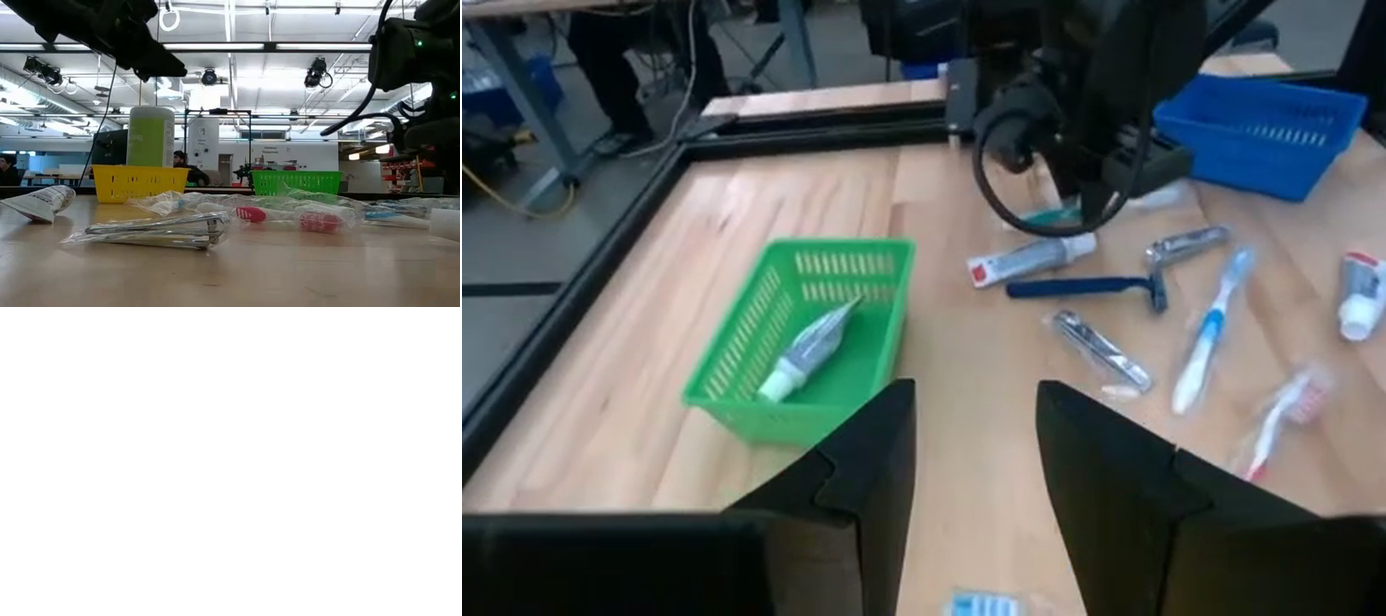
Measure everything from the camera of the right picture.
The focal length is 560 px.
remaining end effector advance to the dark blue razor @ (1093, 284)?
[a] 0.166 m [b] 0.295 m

b

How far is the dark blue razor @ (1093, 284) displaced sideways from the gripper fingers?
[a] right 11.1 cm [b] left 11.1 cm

a

